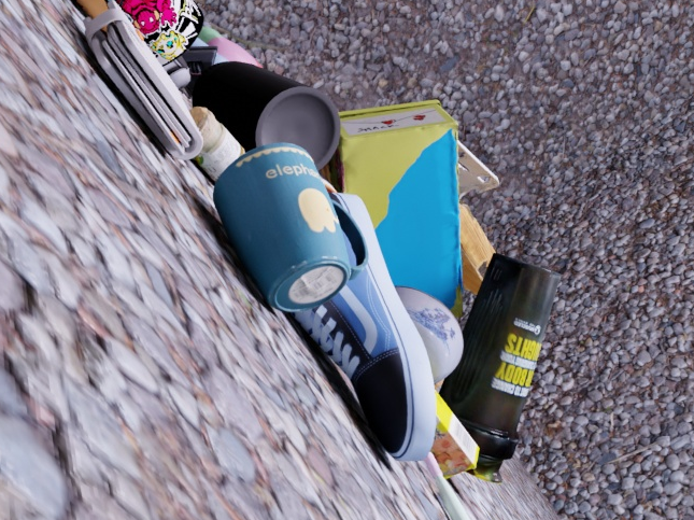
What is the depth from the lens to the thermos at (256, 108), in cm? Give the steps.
Edges: (194, 85), (338, 142)
True size parallel to the image plane ≈ 15.4 cm
Apparent size = √((338 - 194)² + (142 - 85)²) = 155 px
Focal length ≈ 990 px
Distance from the camera = focal length × true size / apparent size = 990 × 15.4 / 155 = 98.4 cm
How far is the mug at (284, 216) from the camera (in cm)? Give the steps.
Edges: (244, 152), (324, 303)
True size parallel to the image plane ≈ 12.6 cm
Apparent size = √((324 - 244)² + (303 - 152)²) = 171 px
Distance from the camera = focal length × true size / apparent size = 990 × 12.6 / 171 = 72.9 cm
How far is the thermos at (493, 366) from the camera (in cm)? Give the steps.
Edges: (526, 263), (469, 472)
True size parallel to the image plane ≈ 22.0 cm
Apparent size = √((526 - 469)² + (472 - 263)²) = 217 px
Distance from the camera = focal length × true size / apparent size = 990 × 22.0 / 217 = 100.4 cm
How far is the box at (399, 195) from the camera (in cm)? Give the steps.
Edges: (435, 100), (440, 300)
True size parallel to the image plane ≈ 20.3 cm
Apparent size = √((440 - 435)² + (300 - 100)²) = 200 px
Distance from the camera = focal length × true size / apparent size = 990 × 20.3 / 200 = 100.5 cm
